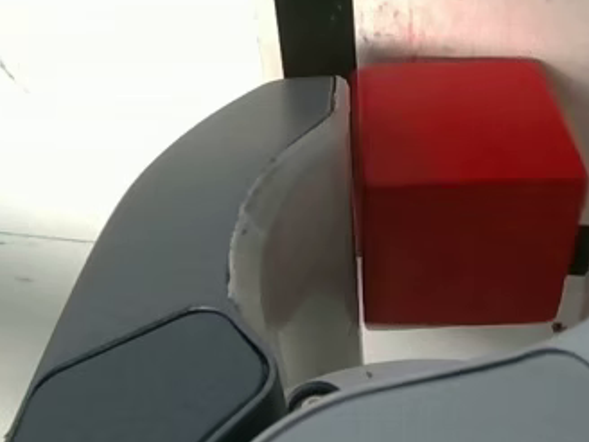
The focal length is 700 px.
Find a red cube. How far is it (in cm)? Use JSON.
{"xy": [471, 185], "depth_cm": 11.8}
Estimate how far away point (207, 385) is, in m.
0.068
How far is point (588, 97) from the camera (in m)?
0.159
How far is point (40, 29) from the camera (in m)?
0.177
